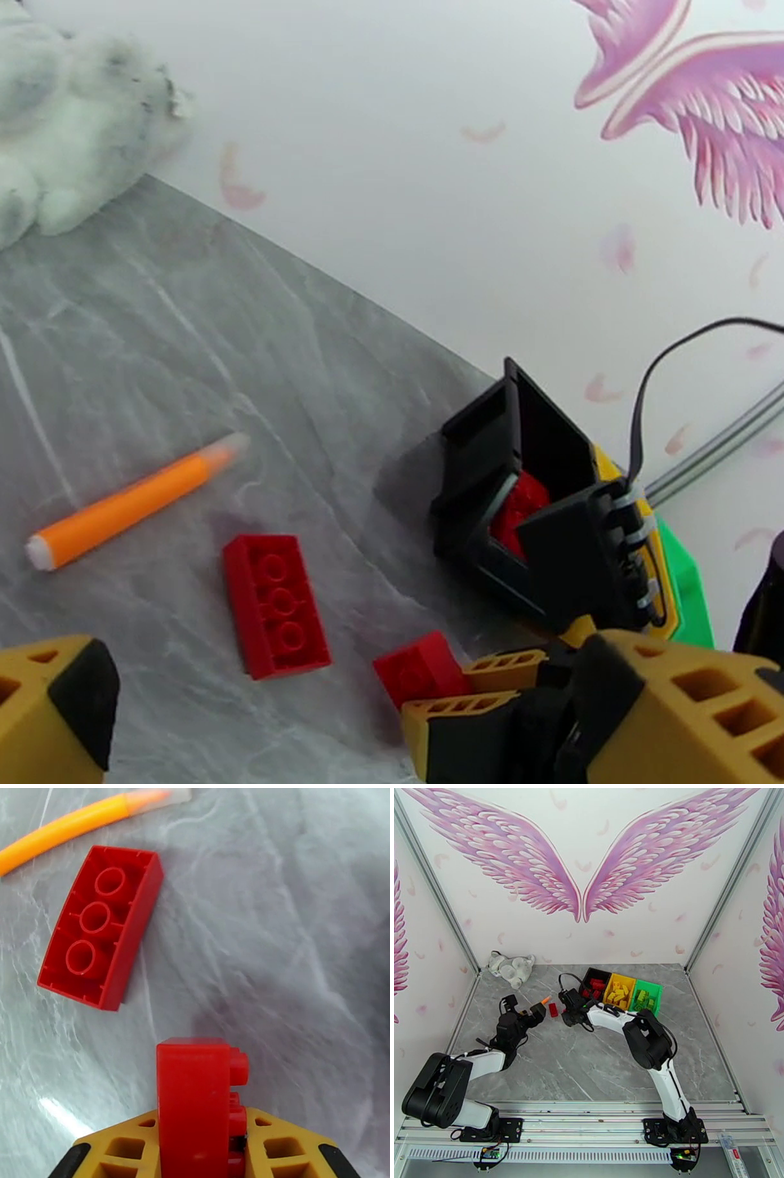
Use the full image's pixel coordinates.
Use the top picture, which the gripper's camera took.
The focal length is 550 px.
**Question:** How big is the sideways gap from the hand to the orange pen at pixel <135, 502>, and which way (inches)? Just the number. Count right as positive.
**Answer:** -3.6

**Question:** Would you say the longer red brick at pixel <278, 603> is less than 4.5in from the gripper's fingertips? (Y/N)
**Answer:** N

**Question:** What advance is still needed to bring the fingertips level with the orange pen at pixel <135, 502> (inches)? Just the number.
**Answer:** 4.6

